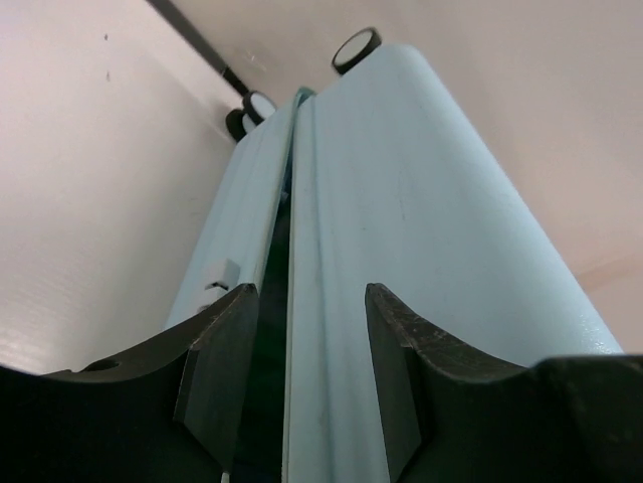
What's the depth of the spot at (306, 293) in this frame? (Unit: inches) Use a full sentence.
From where the picture was taken, the spot at (306, 293) is about 7.4 inches away.
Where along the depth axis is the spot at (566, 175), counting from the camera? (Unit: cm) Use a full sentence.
From where the picture was taken, the spot at (566, 175) is about 65.7 centimetres away.
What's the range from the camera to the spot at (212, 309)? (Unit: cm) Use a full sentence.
The z-distance from the camera to the spot at (212, 309) is 11.2 centimetres.
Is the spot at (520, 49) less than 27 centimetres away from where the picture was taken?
No.
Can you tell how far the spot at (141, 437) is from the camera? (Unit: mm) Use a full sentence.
The camera sees the spot at (141, 437) at a depth of 61 millimetres.
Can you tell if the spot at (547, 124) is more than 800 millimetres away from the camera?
No.
